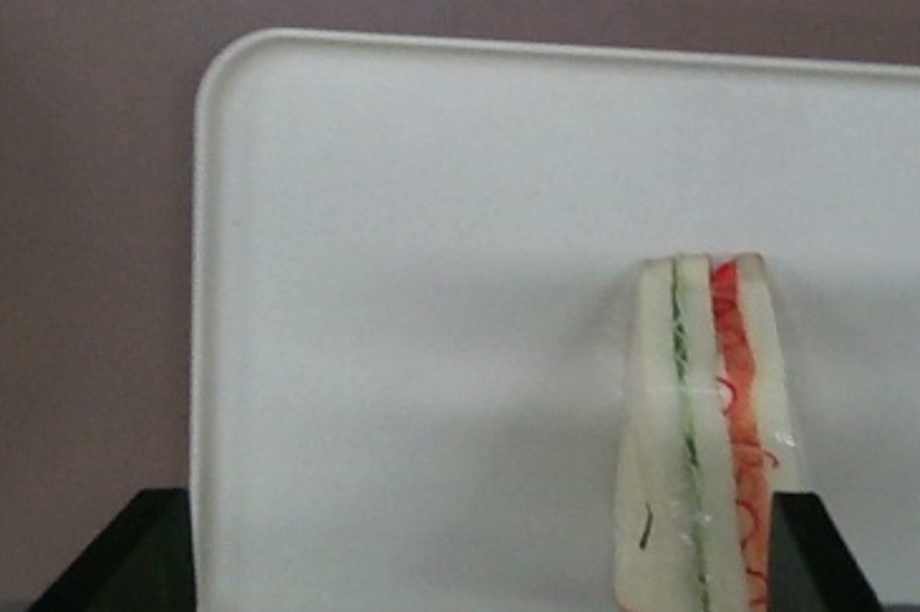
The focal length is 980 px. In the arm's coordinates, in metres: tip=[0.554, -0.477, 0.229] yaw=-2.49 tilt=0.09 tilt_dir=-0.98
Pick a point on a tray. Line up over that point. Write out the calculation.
Tray: pixel (429, 215)
Spot straight below the gripper: (524, 281)
Error right in the image: about -0.037 m
Error up in the image: about 0.027 m
Image right, in the arm's axes = (cos(yaw), sin(yaw)) = (cos(-2.49), sin(-2.49)) = (-0.795, -0.606)
Image up, in the arm's axes = (-sin(yaw), cos(yaw)) = (0.606, -0.795)
Move = error right * image right + error up * image up = -0.037 * (-0.795, -0.606) + 0.027 * (0.606, -0.795) = (0.046, 0.001) m
Goal = tip + move = (0.554, -0.477) + (0.046, 0.001) = (0.600, -0.476) m
Distance to move = sqrt(0.046^2 + 0.001^2) = 0.046 m
Lined up before moving (within 0.02 m)? 0.046 >= 0.02, so no
